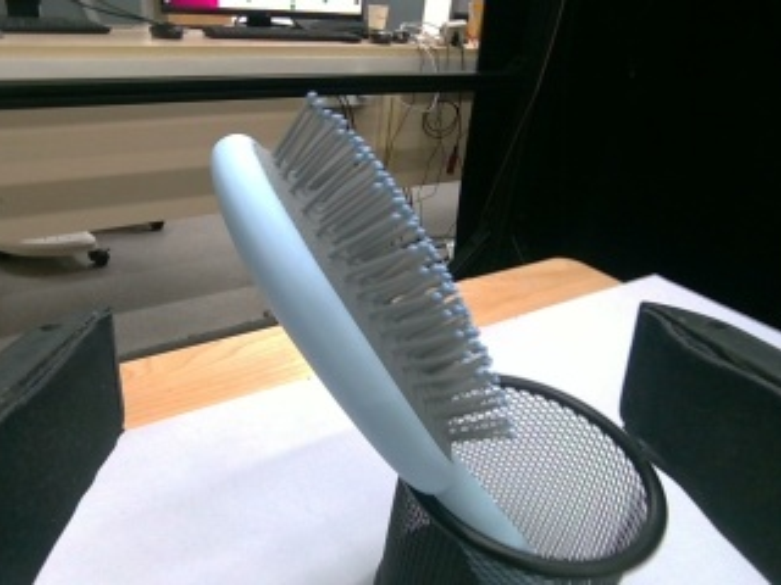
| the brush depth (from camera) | 12 centimetres |
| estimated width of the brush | 4 centimetres |
